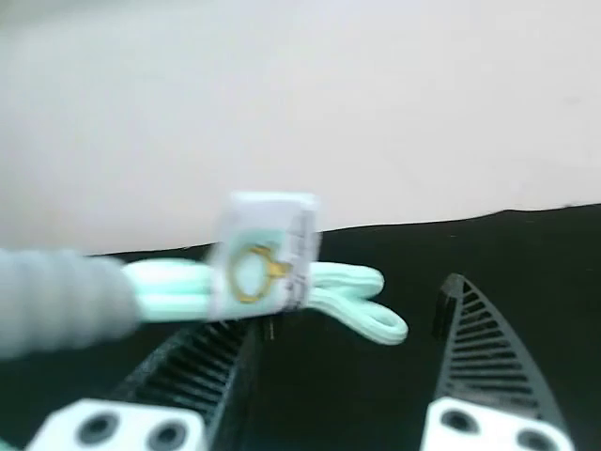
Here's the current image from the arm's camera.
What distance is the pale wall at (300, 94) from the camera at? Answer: Around 0.304m.
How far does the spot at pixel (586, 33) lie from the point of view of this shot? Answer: It's roughly 0.260m from the lens.
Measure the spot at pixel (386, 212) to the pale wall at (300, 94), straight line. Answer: It comes to 0.122m.
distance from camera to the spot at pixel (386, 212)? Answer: Somewhere near 0.357m.
